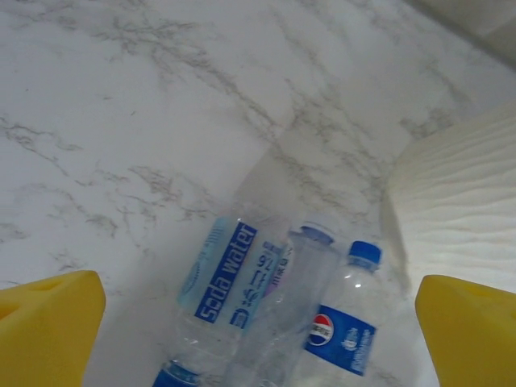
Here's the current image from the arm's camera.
Horizontally in the image, is the blue label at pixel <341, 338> on the left or the right of the blue-capped bottle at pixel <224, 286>?
Right.
The blue cap at pixel <360, 249> is fixed in place; which horizontal direction should the blue-capped bottle be shifted to reach it?
Right.
Does the blue label measure over 2 centimetres across? Write 1 for yes and 0 for no.
1
If someone slid the blue cap at pixel <360, 249> over to the blue label, would it travel up or down in the frame?
Down.
